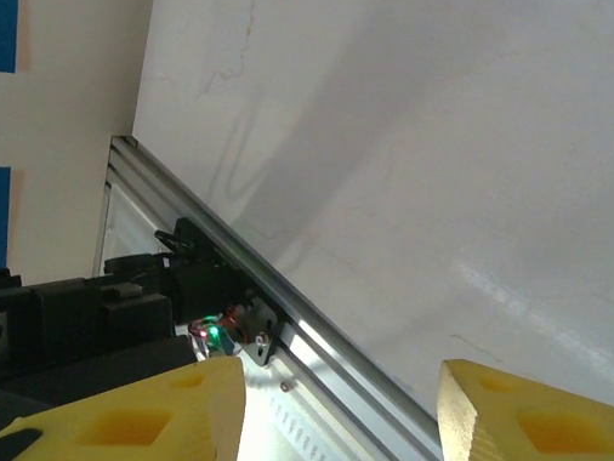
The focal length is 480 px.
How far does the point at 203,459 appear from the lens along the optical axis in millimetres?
71

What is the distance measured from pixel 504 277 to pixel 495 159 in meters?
0.076

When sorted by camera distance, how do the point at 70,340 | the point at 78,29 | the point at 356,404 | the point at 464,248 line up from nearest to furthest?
the point at 70,340 < the point at 464,248 < the point at 356,404 < the point at 78,29

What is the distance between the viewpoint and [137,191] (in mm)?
654

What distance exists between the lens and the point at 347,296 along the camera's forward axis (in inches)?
15.90

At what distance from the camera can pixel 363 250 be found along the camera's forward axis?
384 mm

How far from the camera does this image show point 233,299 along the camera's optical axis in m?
0.503

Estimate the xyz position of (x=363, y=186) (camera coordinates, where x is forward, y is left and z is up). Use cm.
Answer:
(37.6, -4.5, 3.5)

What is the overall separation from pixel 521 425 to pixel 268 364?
1.458ft

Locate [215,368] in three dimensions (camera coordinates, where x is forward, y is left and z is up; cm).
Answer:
(8.5, 1.6, -2.4)

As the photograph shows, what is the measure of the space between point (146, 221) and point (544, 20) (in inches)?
20.98

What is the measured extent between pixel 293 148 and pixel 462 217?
176mm

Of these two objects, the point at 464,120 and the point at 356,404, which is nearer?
the point at 464,120

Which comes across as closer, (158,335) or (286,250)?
(158,335)

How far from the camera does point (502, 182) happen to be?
11.59 inches

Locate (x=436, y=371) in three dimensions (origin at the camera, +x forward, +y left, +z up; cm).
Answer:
(34.9, -9.5, -10.4)

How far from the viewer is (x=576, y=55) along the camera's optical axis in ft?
0.831

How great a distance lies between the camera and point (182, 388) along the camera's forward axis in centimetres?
7.9

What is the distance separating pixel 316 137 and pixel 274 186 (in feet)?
0.233

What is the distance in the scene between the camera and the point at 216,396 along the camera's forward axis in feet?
0.251

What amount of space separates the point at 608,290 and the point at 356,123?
0.211m

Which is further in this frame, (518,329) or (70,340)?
(518,329)

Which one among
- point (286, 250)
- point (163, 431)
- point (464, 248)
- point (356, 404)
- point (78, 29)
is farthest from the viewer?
point (78, 29)
